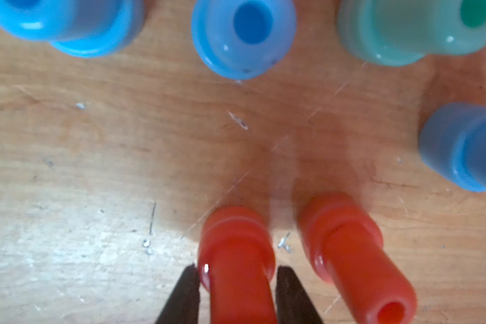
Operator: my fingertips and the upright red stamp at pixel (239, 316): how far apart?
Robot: 0.022 m
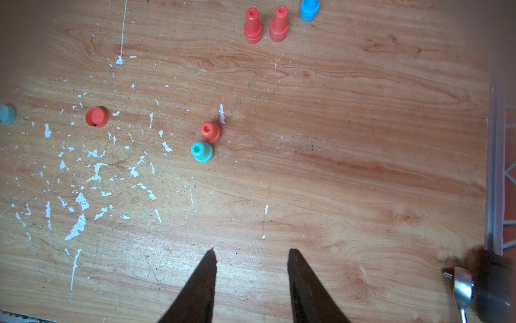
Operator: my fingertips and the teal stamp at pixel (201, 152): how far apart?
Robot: 0.153 m
